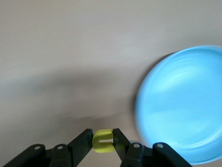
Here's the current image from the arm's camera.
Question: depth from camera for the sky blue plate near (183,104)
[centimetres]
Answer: 23.6 centimetres.

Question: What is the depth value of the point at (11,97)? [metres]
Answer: 0.222 metres.

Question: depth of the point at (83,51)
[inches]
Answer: 8.6 inches.

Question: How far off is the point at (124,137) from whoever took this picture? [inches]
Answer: 5.0 inches.

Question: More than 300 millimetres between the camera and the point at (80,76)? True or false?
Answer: False.

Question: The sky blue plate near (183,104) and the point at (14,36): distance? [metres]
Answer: 0.303 metres.

